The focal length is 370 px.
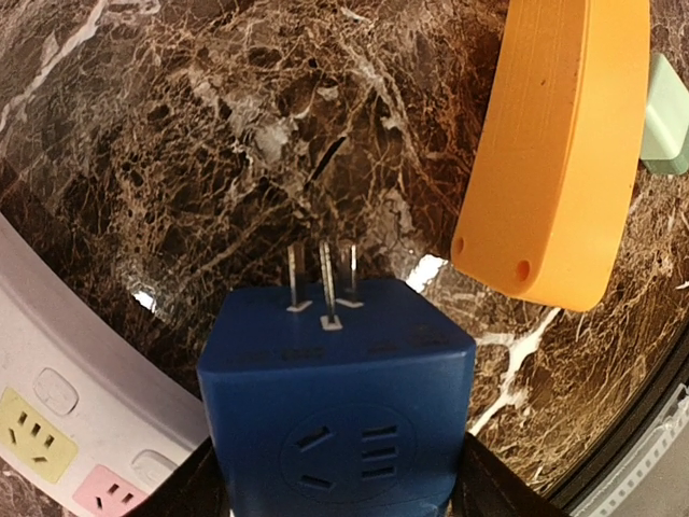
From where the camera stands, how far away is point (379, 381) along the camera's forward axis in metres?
0.07

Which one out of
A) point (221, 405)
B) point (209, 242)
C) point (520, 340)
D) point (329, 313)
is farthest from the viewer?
point (520, 340)

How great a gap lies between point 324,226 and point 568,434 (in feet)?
0.59

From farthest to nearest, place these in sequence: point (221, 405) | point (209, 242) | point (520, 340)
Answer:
point (520, 340) > point (209, 242) > point (221, 405)

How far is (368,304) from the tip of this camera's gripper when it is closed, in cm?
4.3

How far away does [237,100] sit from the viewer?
0.11 metres

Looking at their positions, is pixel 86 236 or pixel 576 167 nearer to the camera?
pixel 576 167

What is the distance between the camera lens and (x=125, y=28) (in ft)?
0.32

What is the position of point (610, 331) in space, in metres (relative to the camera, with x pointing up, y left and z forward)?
(-0.037, -0.144, 0.154)

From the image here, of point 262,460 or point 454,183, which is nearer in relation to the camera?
point 262,460

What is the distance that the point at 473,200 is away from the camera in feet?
0.39

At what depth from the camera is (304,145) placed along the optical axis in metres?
0.12

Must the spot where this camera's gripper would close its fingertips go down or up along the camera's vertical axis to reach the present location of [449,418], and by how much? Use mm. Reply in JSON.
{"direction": "up", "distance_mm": 19}

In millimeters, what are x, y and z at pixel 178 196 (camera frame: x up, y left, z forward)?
(21, 52, 113)

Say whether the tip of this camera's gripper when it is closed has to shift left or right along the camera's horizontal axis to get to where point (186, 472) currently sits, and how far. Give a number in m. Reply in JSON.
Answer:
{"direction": "left", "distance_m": 0.036}

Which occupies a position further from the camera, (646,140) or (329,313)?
(646,140)

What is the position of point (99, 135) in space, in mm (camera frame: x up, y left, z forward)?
(43, 81, 104)

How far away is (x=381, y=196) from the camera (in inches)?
4.83

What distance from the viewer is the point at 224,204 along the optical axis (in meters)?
0.12

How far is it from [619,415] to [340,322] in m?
0.21

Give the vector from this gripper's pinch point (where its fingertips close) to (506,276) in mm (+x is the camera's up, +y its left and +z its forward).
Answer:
(50, -44, 1)

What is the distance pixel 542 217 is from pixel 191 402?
0.13 m

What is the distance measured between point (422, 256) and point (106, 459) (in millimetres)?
133

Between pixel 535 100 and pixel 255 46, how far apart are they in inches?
3.53

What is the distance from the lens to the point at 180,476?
2.65 inches

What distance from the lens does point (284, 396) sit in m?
0.07
